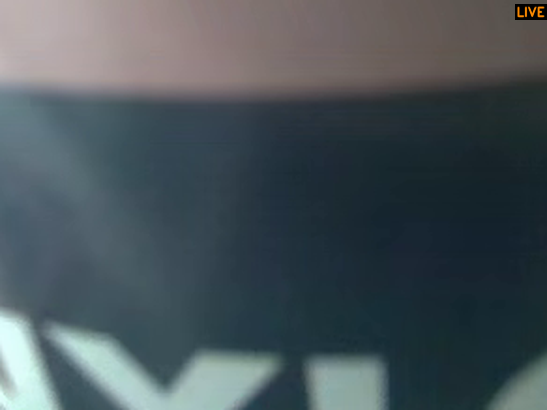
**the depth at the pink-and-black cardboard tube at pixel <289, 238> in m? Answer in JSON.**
{"value_m": 0.067}

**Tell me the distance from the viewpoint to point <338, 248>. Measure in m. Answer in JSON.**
{"value_m": 0.067}

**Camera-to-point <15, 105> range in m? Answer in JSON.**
{"value_m": 0.065}

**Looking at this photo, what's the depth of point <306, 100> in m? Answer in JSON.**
{"value_m": 0.060}

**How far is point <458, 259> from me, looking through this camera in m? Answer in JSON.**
{"value_m": 0.067}

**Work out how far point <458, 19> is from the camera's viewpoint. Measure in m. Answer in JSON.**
{"value_m": 0.056}

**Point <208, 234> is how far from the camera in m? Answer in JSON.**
{"value_m": 0.068}

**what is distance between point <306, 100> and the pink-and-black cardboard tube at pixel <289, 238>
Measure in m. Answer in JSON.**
{"value_m": 0.013}

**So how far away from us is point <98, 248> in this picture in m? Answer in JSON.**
{"value_m": 0.071}

